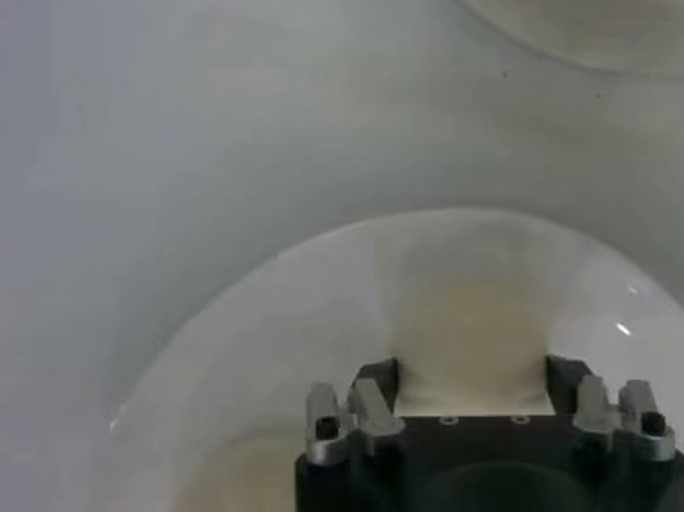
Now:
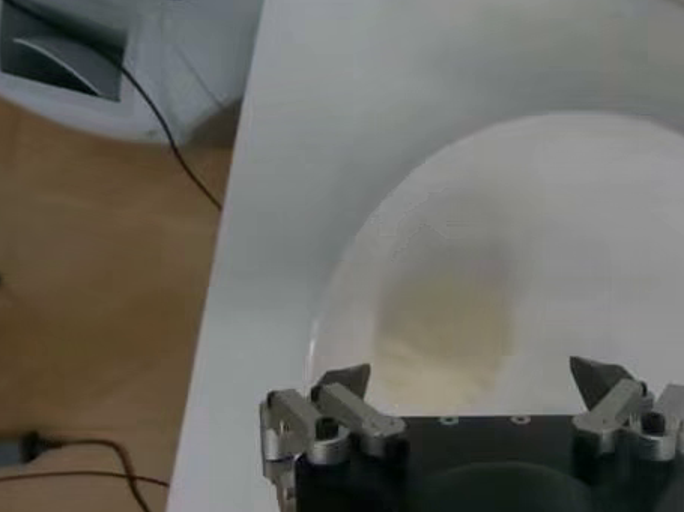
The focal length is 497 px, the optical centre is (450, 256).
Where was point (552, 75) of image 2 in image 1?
[395, 160]
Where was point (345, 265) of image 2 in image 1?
[115, 446]
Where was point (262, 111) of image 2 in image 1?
out of view
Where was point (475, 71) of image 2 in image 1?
[293, 163]
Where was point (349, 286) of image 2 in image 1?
[127, 472]
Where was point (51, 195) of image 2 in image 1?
out of view
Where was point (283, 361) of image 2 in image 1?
out of view
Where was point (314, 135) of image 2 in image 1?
[75, 266]
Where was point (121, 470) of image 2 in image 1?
out of view
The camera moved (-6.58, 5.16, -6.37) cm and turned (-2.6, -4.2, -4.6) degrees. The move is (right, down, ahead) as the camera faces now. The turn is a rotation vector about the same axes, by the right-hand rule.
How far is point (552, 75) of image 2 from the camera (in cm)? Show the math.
Match in image 1: (395, 160)
Lens distortion: small
Corrected for the turn = (395, 160) rotated by (2.6, 4.2, 4.6) degrees = (440, 134)
Parallax in x = 440 − 552 = -112 px
Pixels from centre = 440 − 450 = -10 px
Depth = (focal length × move right − pixels from centre × move ahead) ÷ parallax = (497 × (-6.58) − (-10) × (-6.37)) ÷ (-112) = (-3270.26 − 63.7) ÷ (-112) = -3333.96 ÷ (-112) = 29.8 cm
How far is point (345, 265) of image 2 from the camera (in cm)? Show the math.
Match in image 1: (115, 446)
Lens distortion: small
Corrected for the turn = (115, 446) rotated by (2.6, 4.2, 4.6) degrees = (158, 388)
Parallax in x = 158 − 345 = -187 px
Pixels from centre = 158 − 450 = -292 px
Depth = (focal length × move right − pixels from centre × move ahead) ÷ parallax = (497 × (-6.58) − (-292) × (-6.37)) ÷ (-187) = (-3270.26 − 1860.04) ÷ (-187) = -5130.3 ÷ (-187) = 27.4 cm
